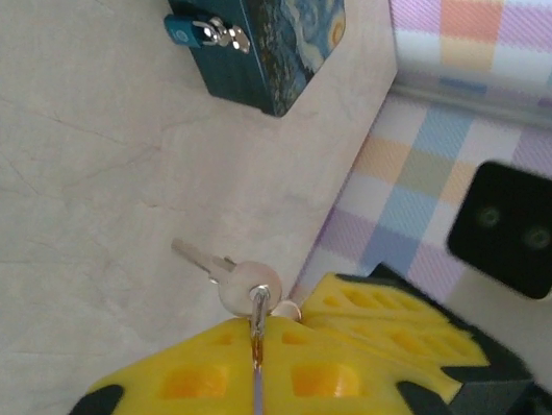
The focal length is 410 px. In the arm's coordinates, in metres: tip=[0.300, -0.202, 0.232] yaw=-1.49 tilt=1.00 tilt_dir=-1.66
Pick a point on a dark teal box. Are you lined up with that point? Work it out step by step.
Dark teal box: at (272, 7)
Where the gripper would land if it went straight down: left of the picture
Offset right in the picture ≈ 0.215 m
Offset up in the picture ≈ 0.023 m
Picture right, in the arm's axes = (cos(yaw), sin(yaw)) = (cos(-1.49), sin(-1.49)) = (0.081, -0.997)
Picture up, in the arm's axes = (-sin(yaw), cos(yaw)) = (0.997, 0.081)
Move = offset right × picture right + offset up × picture up = 0.215 × (0.081, -0.997) + 0.023 × (0.997, 0.081) = (0.040, -0.212) m
Goal = tip + move = (0.300, -0.202) + (0.040, -0.212) = (0.340, -0.414) m
Distance to move = √(0.040² + (-0.212)²) = 0.216 m
Lined up (within 0.02 m)? 0.216 ≥ 0.02, so no
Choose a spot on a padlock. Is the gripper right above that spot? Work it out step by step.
Padlock: at (201, 33)
Where the gripper would land if it went straight down: left of the picture
Offset right in the picture ≈ 0.191 m
Offset up in the picture ≈ 0.005 m
Picture right, in the arm's axes = (cos(yaw), sin(yaw)) = (cos(-1.49), sin(-1.49)) = (0.081, -0.997)
Picture up, in the arm's axes = (-sin(yaw), cos(yaw)) = (0.997, 0.081)
Move = offset right × picture right + offset up × picture up = 0.191 × (0.081, -0.997) + 0.005 × (0.997, 0.081) = (0.020, -0.190) m
Goal = tip + move = (0.300, -0.202) + (0.020, -0.190) = (0.320, -0.392) m
Distance to move = √(0.020² + (-0.190)²) = 0.191 m
Lined up (within 0.02 m)? 0.191 ≥ 0.02, so no
